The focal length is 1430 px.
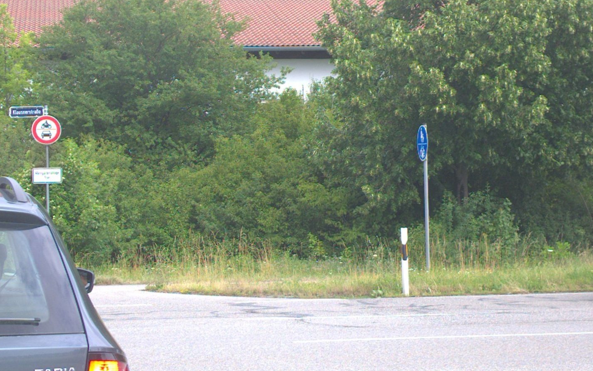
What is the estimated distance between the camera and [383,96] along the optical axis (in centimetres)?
2956

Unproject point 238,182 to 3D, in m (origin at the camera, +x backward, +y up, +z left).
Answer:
(-33.75, 0.08, 1.36)

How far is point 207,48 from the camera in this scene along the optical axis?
35.8 metres

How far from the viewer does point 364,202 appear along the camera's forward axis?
32.3m

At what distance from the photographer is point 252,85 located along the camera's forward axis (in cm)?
3851

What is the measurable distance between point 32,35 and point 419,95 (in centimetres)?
2022

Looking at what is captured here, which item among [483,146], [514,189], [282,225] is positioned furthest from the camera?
[514,189]

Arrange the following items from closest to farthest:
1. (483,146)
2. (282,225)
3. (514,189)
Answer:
(483,146) → (282,225) → (514,189)

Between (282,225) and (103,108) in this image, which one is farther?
(103,108)

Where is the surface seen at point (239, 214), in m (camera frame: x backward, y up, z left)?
(-32.60, -0.65, 1.30)

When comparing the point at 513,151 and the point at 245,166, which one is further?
the point at 245,166

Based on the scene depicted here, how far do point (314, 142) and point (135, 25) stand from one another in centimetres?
539

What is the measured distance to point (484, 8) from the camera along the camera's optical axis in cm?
2870

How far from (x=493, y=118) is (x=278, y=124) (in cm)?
841

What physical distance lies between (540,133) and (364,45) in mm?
4434

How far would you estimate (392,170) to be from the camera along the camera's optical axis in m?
29.9

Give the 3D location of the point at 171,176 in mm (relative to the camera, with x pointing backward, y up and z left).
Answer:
(-35258, 233, 3069)

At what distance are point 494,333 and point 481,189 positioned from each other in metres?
21.7

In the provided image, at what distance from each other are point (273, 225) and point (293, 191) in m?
0.95

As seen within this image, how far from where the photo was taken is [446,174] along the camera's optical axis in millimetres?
31332

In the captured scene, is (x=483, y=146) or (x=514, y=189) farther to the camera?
(x=514, y=189)

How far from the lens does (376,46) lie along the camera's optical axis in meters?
32.5

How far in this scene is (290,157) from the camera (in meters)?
32.9
